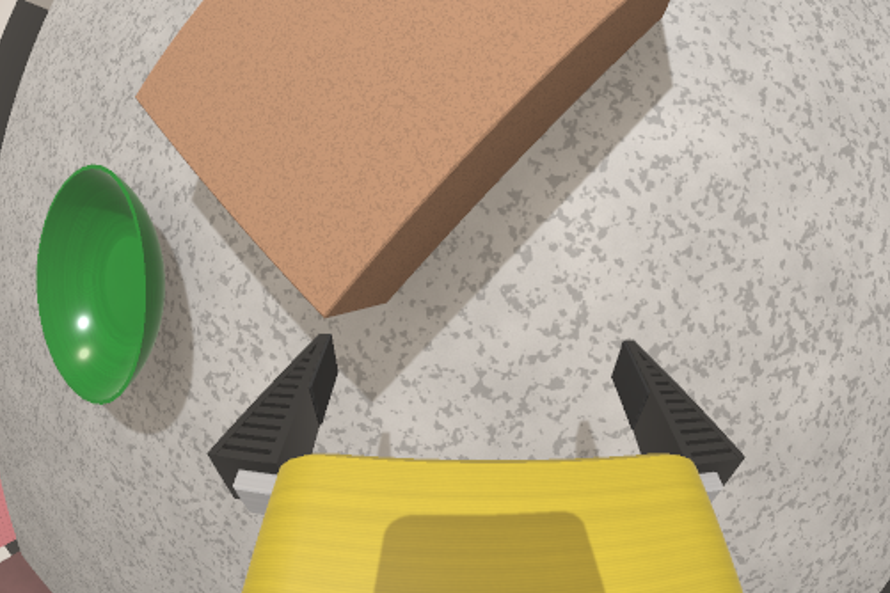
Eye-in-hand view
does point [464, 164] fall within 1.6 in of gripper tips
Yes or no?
no

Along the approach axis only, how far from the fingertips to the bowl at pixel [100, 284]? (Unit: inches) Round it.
5 in

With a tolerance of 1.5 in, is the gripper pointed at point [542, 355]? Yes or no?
no

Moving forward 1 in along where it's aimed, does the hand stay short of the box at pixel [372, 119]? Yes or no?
yes

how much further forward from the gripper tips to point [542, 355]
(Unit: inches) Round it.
2 in

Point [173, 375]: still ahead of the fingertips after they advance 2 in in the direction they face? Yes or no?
yes

